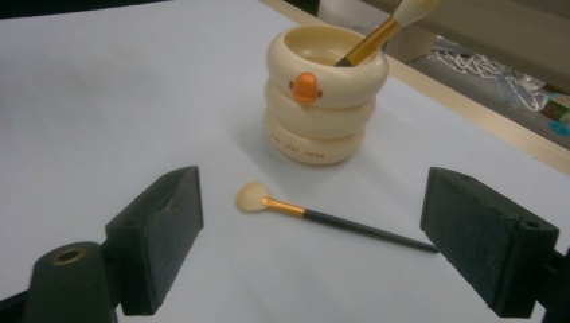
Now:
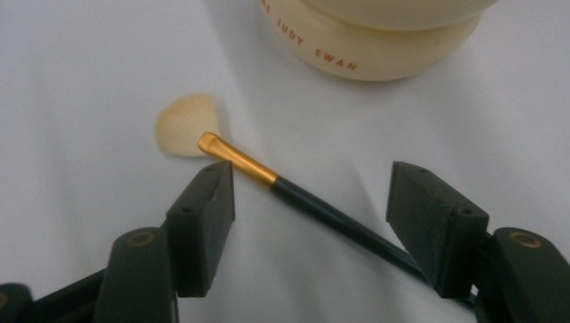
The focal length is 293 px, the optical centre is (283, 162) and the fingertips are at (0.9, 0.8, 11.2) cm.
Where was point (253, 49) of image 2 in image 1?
[269, 160]
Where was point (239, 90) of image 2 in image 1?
[270, 178]
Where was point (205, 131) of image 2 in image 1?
[262, 196]
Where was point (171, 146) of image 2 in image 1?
[247, 206]
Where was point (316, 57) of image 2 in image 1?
[305, 155]
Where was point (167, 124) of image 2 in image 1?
[244, 196]
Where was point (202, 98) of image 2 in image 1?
[256, 183]
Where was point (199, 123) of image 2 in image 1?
[259, 193]
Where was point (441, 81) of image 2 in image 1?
[361, 159]
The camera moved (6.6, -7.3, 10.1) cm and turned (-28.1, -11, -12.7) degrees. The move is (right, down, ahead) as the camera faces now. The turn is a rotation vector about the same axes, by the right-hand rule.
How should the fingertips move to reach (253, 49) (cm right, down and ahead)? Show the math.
Same point in image 1: (269, 160)
Lens distortion: small
Corrected for the turn = (269, 160) rotated by (28.1, 11, 12.7) degrees = (347, 6)
Parallax in x = 347 - 253 = 94 px
Pixels from centre = 347 - 283 = 64 px
Depth = (focal length · move right - pixels from centre · move ahead) / parallax = (293 · 6.6 - 64 · 10.1) / 94 = (1933.8 - 646.4) / 94 = 1287.4 / 94 = 13.7 cm
Right of the camera = (x - centre x) · depth / focal length = (253 - 283) · 13.7 / 293 = -1.4 cm
Down from the camera = (y - centre y) · depth / focal length = (49 - 162) · 13.7 / 293 = -5.3 cm
From the fingertips = (right, down, depth) - fingertips = (-1.4, -5.3, 13.7) - (0.9, 0.8, 11.2) = (-2.3, -6.1, 2.5) cm
Would closing now pinch that exact spot? no
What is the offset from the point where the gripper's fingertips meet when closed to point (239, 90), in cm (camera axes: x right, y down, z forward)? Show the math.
Same point in image 1: (270, 178)
Lens distortion: small
Corrected for the turn = (270, 178) rotated by (28.1, 11, 12.7) degrees = (343, 29)
Parallax in x = 343 - 239 = 104 px
Pixels from centre = 343 - 283 = 60 px
Depth = (focal length · move right - pixels from centre · move ahead) / parallax = (293 · 6.6 - 60 · 10.1) / 104 = (1933.8 - 606) / 104 = 1327.8 / 104 = 12.8 cm
Right of the camera = (x - centre x) · depth / focal length = (239 - 283) · 12.8 / 293 = -1.9 cm
Down from the camera = (y - centre y) · depth / focal length = (90 - 162) · 12.8 / 293 = -3.1 cm
From the fingertips = (right, down, depth) - fingertips = (-1.9, -3.1, 12.8) - (0.9, 0.8, 11.2) = (-2.8, -3.9, 1.6) cm
Would closing now pinch that exact spot? no
